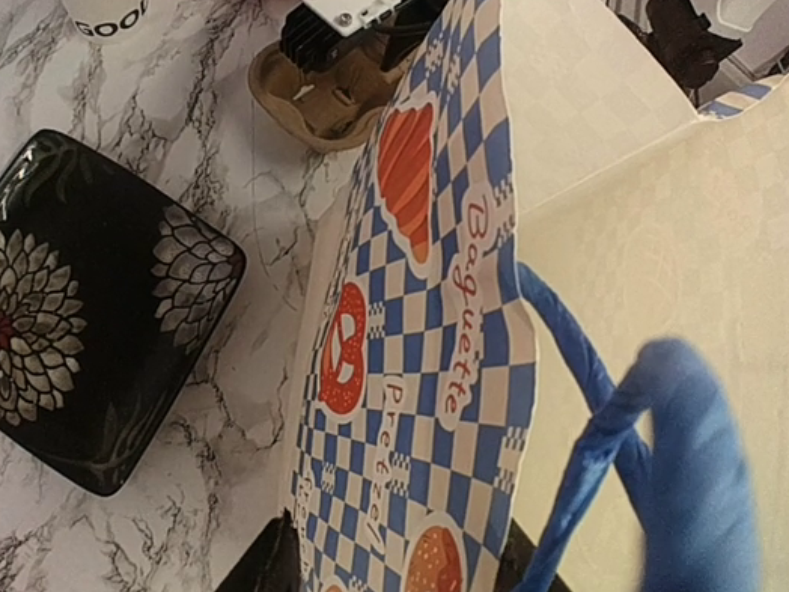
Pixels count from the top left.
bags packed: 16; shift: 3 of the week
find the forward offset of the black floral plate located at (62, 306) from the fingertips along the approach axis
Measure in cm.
20 centimetres

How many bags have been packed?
16 bags

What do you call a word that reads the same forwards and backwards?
A palindrome

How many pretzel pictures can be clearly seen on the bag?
One

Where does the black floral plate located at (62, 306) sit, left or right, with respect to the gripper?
left

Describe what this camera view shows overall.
A paper bag with a blue and cream checkered pattern and bakery pictures stands open on a marble-patterned surface, with blue handles in front of its pale inside. To the left is a dark square dish decorated with pale flowers. A brown molded tray, part of a white cup and some dark equipment are near the top.

